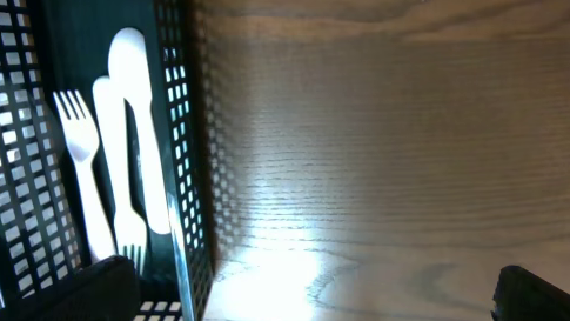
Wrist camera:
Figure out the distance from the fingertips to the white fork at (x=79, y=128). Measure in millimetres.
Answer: 265 mm
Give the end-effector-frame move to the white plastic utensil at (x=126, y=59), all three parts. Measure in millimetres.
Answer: left 135 mm, up 18 mm, forward 201 mm
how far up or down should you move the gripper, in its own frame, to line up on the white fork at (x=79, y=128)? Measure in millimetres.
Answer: down 32 mm
